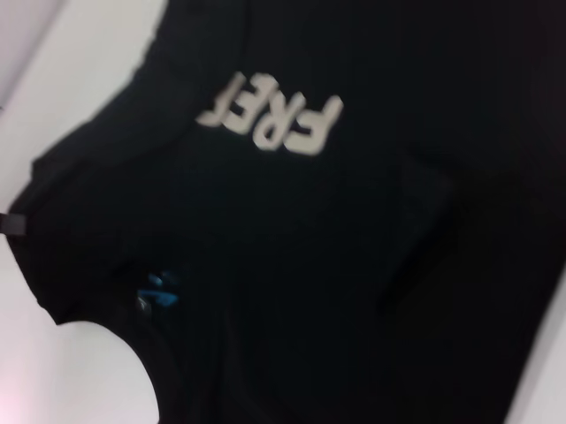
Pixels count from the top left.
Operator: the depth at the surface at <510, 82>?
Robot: about 311 mm
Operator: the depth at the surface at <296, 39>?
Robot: about 441 mm
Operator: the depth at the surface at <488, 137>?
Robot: about 305 mm
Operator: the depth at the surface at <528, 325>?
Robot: about 256 mm
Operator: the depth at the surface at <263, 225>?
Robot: about 377 mm
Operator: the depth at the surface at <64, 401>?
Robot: about 429 mm
